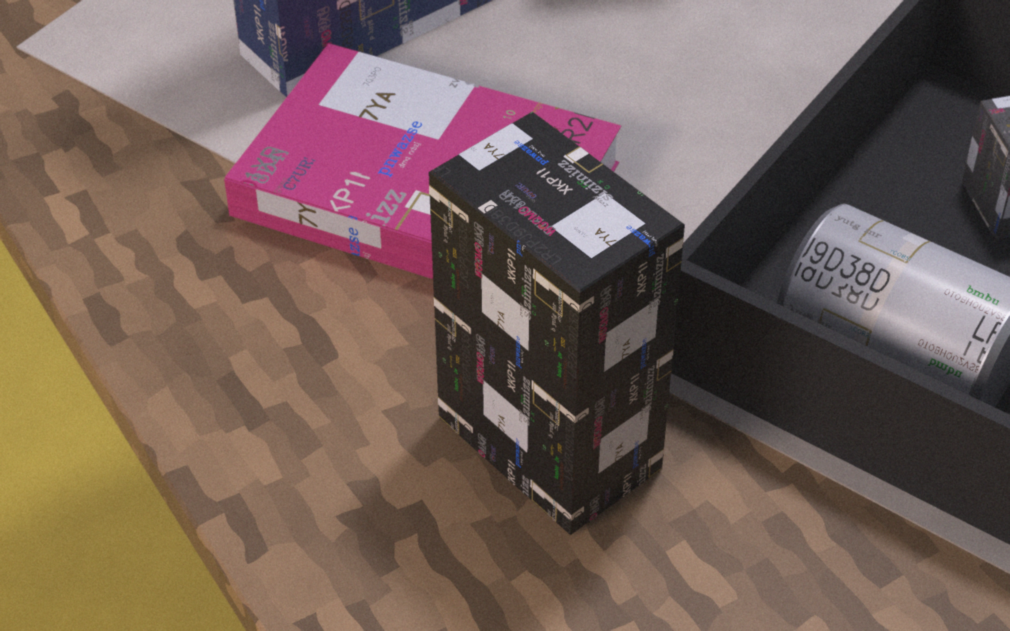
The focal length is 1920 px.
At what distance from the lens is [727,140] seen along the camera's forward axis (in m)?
1.10

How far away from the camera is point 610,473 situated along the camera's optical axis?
0.90m

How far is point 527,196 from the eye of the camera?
2.707ft

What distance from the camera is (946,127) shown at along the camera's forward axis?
1.10 meters

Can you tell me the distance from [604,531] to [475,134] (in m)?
0.26

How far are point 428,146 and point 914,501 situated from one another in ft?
1.07

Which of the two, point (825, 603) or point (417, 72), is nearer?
point (825, 603)

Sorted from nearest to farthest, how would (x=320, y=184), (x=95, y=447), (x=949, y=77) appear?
(x=320, y=184) → (x=949, y=77) → (x=95, y=447)

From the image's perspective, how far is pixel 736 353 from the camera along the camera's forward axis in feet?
3.07

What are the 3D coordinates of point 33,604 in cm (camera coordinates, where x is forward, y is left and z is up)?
(170.3, 41.8, -25.6)

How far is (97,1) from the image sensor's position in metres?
1.19

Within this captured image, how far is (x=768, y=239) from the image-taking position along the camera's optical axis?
1022 mm

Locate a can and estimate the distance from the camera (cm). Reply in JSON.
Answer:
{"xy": [904, 300], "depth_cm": 91.5}

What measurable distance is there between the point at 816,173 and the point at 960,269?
0.468 feet

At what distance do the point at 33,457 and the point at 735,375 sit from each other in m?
1.04

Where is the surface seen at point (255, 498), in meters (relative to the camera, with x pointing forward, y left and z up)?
(0.925, 0.120, -0.088)

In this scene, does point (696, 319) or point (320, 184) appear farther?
point (320, 184)

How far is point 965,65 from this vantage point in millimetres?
1123
